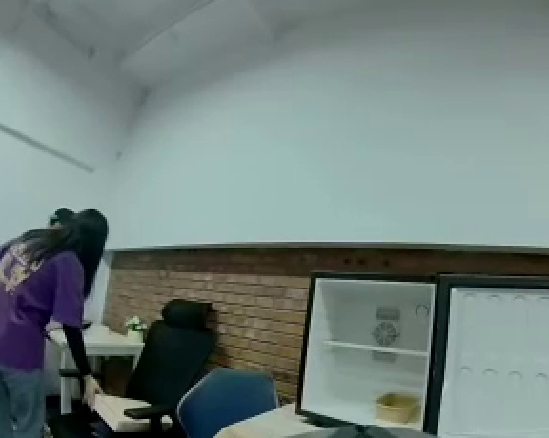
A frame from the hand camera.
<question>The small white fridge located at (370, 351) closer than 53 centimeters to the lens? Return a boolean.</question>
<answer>False</answer>
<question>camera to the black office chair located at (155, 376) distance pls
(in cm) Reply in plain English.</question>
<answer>About 149.8 centimeters from the camera.</answer>
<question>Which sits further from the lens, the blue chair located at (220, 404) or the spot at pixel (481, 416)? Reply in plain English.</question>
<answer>The blue chair located at (220, 404) is the more distant one.</answer>
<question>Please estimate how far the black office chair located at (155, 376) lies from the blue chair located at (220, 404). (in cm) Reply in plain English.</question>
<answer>~58.6 centimeters</answer>
